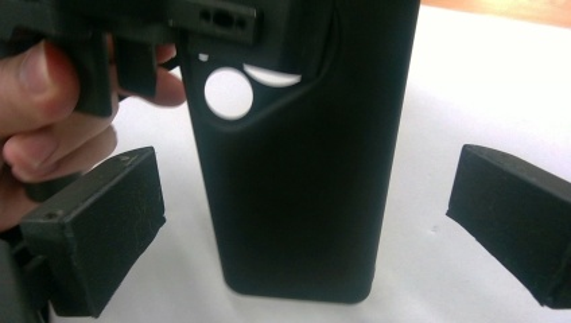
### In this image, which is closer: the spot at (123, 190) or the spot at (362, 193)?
The spot at (123, 190)

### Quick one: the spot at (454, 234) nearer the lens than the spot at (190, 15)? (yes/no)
No

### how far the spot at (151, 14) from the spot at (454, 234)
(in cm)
19.6 cm

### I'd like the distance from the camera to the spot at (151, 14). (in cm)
7.5 cm

